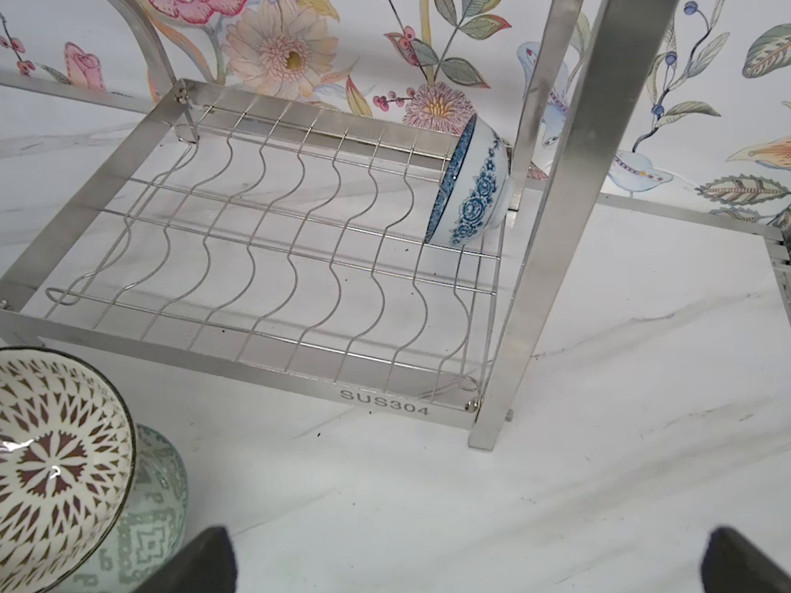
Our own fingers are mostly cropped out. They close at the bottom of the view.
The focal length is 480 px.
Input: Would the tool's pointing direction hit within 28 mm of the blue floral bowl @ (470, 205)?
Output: No
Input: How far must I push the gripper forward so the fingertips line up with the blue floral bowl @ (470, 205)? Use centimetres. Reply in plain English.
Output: Along where the gripper points, the separation between its tips and the blue floral bowl @ (470, 205) is 31.6 cm.
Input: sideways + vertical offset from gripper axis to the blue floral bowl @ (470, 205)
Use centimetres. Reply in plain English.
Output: In gripper coordinates, pointing the fingers straight at the blue floral bowl @ (470, 205) calls for a shift of 0.9 cm right and 3.8 cm down.
